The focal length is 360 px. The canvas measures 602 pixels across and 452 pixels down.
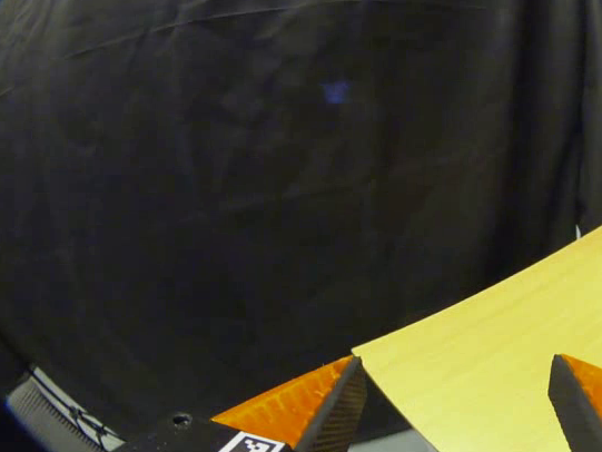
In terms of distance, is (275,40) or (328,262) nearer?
(275,40)

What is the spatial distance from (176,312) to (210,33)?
1.782 ft

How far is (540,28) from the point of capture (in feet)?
1.905

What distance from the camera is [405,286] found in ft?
2.288

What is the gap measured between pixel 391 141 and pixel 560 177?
0.520 m

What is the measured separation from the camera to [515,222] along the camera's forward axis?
743mm

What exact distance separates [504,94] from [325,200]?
17.39 inches

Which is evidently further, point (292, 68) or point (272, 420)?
point (292, 68)

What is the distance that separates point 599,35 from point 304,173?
0.809 meters

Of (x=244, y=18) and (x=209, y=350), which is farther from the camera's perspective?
(x=209, y=350)

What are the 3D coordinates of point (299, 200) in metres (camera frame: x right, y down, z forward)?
(-0.003, -0.047, 0.611)

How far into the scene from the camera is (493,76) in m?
0.580

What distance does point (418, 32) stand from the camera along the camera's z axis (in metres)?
0.543

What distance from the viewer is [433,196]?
644mm

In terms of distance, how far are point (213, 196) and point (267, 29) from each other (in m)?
0.318

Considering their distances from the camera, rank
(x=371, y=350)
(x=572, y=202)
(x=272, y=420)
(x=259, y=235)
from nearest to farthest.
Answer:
(x=272, y=420), (x=371, y=350), (x=259, y=235), (x=572, y=202)

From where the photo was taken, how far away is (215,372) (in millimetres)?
711

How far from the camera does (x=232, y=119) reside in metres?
0.555

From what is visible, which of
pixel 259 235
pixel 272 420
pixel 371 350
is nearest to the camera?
pixel 272 420

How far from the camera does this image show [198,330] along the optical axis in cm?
66.9

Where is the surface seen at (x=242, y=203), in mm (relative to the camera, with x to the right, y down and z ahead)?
(-102, -41, 598)

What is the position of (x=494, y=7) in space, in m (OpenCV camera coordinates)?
(0.346, -0.530, 0.531)

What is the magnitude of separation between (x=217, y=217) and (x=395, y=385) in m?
0.400
